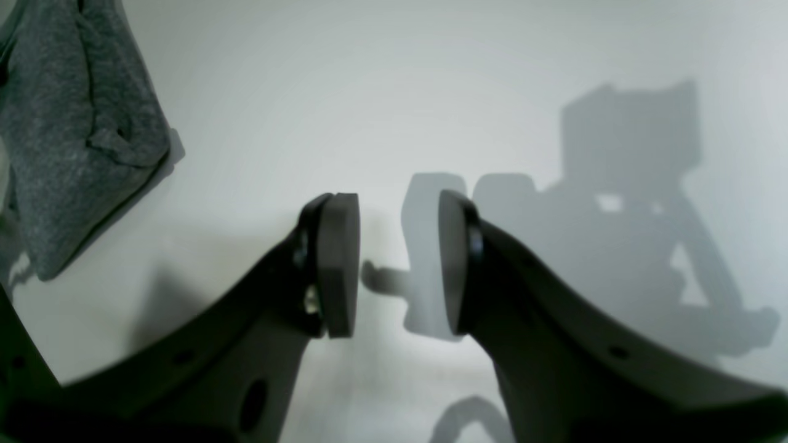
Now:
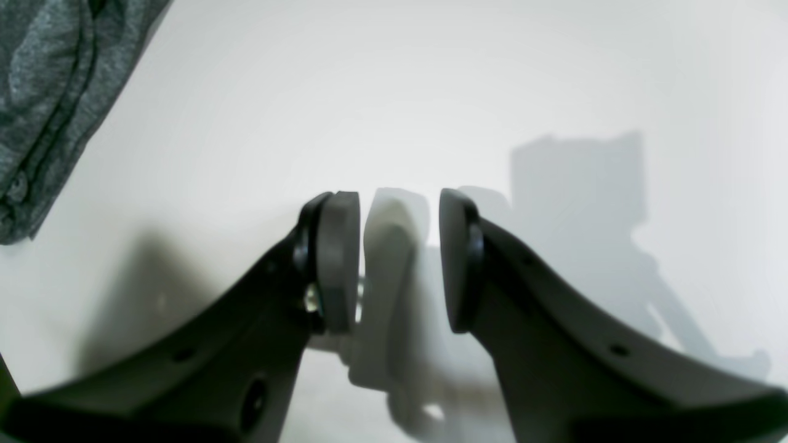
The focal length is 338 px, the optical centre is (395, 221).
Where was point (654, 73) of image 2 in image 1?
[485, 104]
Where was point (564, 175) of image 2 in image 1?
[427, 190]
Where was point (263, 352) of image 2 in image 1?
on the gripper
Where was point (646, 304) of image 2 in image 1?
hidden
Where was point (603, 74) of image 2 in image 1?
[449, 107]
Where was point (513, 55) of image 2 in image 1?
[387, 97]
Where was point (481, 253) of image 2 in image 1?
on the gripper
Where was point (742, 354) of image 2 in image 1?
hidden
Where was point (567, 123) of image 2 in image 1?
[427, 149]
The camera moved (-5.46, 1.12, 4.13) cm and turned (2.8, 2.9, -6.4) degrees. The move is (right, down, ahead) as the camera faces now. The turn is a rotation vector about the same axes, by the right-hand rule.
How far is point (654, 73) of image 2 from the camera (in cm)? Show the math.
In image 1: (485, 104)
Lens distortion: small
With the camera's turn undone = (485, 104) rotated by (-2.8, -2.9, 6.4) degrees = (477, 133)
Disparity in x = 477 - 654 = -177 px
Pixels from centre = 477 - 395 = 82 px
Depth = (focal length × move right - pixels from centre × move ahead) / disparity = (338 × (-5.46) - 82 × 4.13) / (-177) = (-1845.48 - 338.66) / (-177) = -2184.14 / (-177) = 12.3 cm
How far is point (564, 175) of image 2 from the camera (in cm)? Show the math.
In image 1: (427, 190)
Lens distortion: small
With the camera's turn undone = (427, 190) rotated by (-2.8, -2.9, 6.4) degrees = (412, 209)
Disparity in x = 412 - 564 = -152 px
Pixels from centre = 412 - 395 = 17 px
Depth = (focal length × move right - pixels from centre × move ahead) / disparity = (338 × (-5.46) - 17 × 4.13) / (-152) = (-1845.48 - 70.21) / (-152) = -1915.69 / (-152) = 12.6 cm
